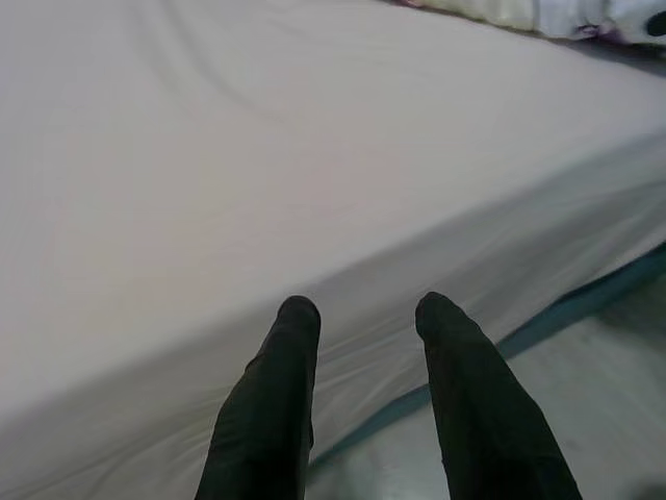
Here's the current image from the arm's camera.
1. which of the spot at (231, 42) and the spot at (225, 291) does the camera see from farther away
the spot at (231, 42)
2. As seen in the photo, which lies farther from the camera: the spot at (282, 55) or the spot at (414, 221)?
the spot at (282, 55)
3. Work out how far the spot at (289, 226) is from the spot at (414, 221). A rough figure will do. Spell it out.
seventy-five millimetres
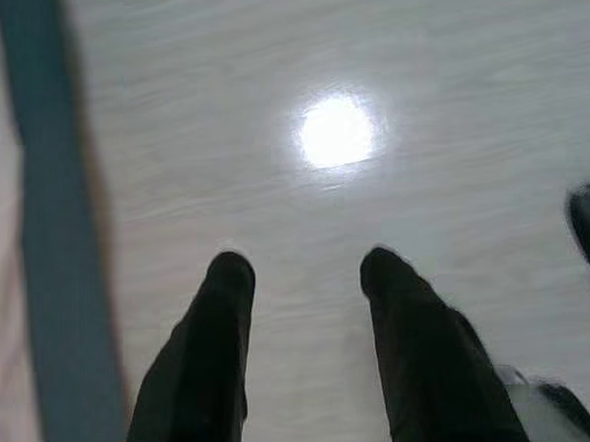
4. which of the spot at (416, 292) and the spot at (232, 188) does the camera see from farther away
the spot at (232, 188)
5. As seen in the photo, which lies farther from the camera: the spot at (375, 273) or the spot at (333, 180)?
the spot at (333, 180)
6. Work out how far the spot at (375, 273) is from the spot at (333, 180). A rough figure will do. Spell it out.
five hundred forty-five millimetres
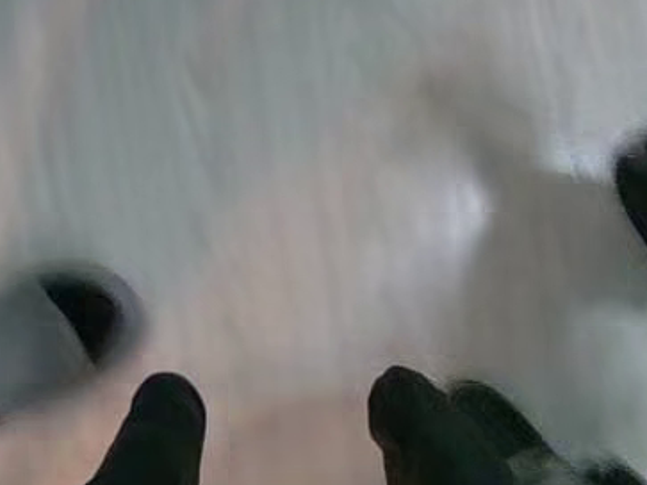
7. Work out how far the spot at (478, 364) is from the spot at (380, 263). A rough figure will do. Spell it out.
one hundred sixteen millimetres
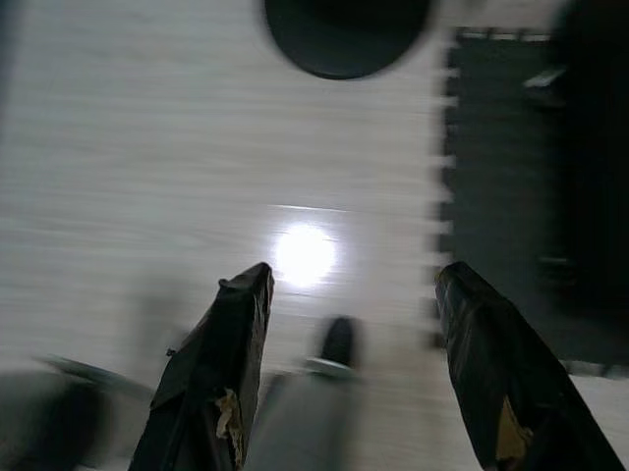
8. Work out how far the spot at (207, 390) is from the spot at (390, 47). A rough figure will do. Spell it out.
eight hundred millimetres
